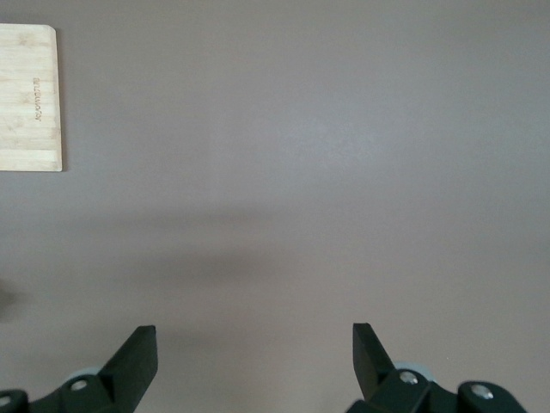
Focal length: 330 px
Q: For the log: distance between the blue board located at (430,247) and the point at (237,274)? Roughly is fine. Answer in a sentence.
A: I can't answer that: there isn't a blue board in the photo.
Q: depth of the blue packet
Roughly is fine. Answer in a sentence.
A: This photo doesn't show any blue packet.
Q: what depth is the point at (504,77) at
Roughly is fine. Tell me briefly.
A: Depth: 22 inches.
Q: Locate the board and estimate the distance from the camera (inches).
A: (30,95), 22 inches
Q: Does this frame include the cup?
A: Nope.
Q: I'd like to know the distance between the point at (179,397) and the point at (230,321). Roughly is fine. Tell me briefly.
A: Best guess: 7 inches.
